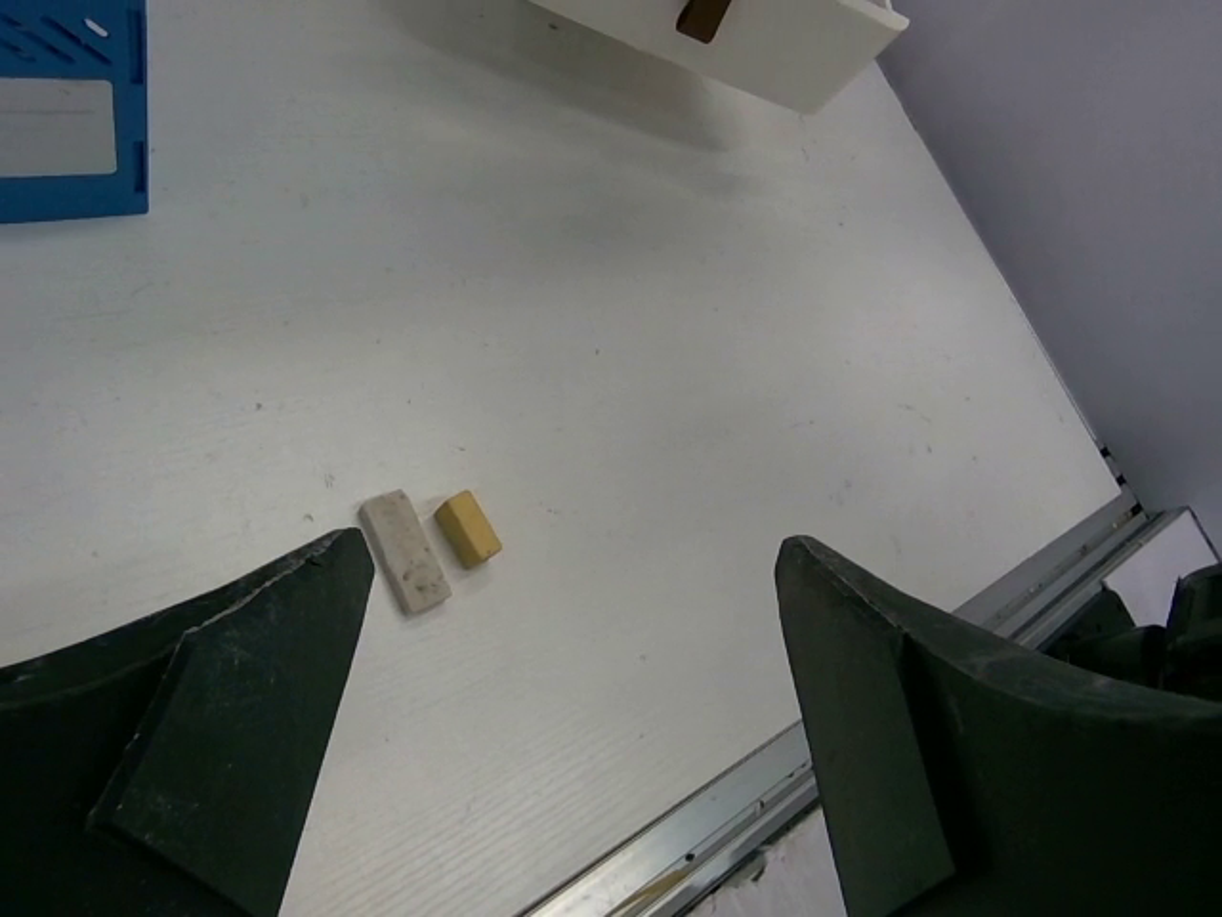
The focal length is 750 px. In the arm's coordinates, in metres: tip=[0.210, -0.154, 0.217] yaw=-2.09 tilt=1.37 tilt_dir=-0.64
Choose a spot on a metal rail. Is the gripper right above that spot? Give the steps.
Metal rail: at (764, 803)
Spot straight below the gripper: (350, 694)
Gap right in the picture ≈ 0.214 m
Gap up in the picture ≈ -0.038 m
Picture right, in the arm's axes = (cos(yaw), sin(yaw)) = (cos(-2.09), sin(-2.09)) = (-0.496, -0.868)
Picture up, in the arm's axes = (-sin(yaw), cos(yaw)) = (0.868, -0.496)
Move = gap right × picture right + gap up × picture up = 0.214 × (-0.496, -0.868) + (-0.038) × (0.868, -0.496) = (-0.139, -0.167) m
Target = tip + move = (0.210, -0.154) + (-0.139, -0.167) = (0.071, -0.321) m
Distance to move = √((-0.139)² + (-0.167)²) = 0.217 m
Lined up (within 0.02 m)? 0.217 ≥ 0.02, so no
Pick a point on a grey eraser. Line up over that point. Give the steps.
Grey eraser: at (405, 551)
Spot straight below the gripper: (350, 694)
Gap right in the picture ≈ 0.013 m
Gap up in the picture ≈ 0.060 m
Picture right, in the arm's axes = (cos(yaw), sin(yaw)) = (cos(-2.09), sin(-2.09)) = (-0.496, -0.868)
Picture up, in the arm's axes = (-sin(yaw), cos(yaw)) = (0.868, -0.496)
Move = gap right × picture right + gap up × picture up = 0.013 × (-0.496, -0.868) + 0.060 × (0.868, -0.496) = (0.046, -0.041) m
Target = tip + move = (0.210, -0.154) + (0.046, -0.041) = (0.256, -0.195) m
Distance to move = √(0.046² + (-0.041)²) = 0.062 m
Lined up already (within 0.02 m)? 0.062 ≥ 0.02, so no
